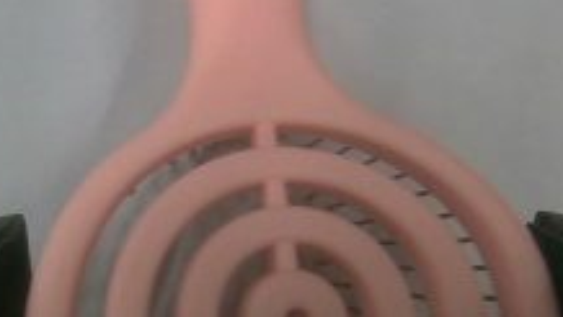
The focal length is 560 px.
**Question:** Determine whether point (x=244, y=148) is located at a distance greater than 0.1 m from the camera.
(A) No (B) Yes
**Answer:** (A)

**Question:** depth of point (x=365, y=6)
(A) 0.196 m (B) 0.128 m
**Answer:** (B)

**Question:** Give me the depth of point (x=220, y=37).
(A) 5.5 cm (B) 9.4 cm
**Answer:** (B)

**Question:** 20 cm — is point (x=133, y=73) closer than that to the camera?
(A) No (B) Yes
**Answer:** (B)

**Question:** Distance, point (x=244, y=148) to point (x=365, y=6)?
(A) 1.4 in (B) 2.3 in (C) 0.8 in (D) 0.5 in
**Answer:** (B)

